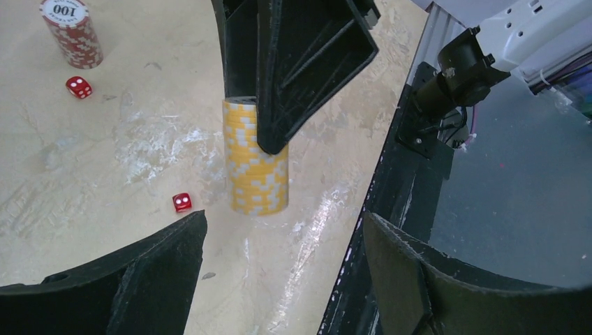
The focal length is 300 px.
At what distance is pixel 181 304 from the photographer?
0.115 m

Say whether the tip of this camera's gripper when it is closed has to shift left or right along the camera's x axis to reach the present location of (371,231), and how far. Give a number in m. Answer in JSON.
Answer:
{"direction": "right", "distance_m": 0.039}

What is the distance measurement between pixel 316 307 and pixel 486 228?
0.323 metres

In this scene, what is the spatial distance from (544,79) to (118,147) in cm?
83.8

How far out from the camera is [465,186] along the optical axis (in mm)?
500

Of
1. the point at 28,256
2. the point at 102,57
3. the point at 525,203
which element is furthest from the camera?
the point at 525,203

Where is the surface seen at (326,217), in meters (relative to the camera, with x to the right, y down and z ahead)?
(0.034, 0.063, 0.398)

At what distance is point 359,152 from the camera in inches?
17.89

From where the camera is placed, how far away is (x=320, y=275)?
368 millimetres

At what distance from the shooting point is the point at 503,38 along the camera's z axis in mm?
364

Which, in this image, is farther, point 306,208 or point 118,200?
point 306,208

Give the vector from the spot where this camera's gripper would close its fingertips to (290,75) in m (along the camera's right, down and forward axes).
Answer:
(0.003, -0.074, 0.008)

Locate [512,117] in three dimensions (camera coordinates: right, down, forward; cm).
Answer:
(44.1, -11.0, 61.9)

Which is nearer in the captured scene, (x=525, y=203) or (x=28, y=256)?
(x=28, y=256)

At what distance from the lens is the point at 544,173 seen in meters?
0.593

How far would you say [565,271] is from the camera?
519 millimetres

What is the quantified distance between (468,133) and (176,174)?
1.621 ft

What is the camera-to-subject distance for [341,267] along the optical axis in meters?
0.380

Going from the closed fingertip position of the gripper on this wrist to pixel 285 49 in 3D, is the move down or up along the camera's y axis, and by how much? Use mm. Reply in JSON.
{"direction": "up", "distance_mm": 85}

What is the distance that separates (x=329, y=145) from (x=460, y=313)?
0.383m

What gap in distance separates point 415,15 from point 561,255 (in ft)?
1.774

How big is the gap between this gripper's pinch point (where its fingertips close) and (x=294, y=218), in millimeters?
236

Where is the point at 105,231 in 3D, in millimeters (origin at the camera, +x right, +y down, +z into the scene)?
(-199, 63, 304)

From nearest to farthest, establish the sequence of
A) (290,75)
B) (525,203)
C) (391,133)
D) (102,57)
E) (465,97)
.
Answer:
1. (290,75)
2. (102,57)
3. (465,97)
4. (391,133)
5. (525,203)

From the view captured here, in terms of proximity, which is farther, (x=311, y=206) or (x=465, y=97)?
(x=465, y=97)

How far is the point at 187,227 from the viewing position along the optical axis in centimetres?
12.2

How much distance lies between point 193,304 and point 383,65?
0.480 metres
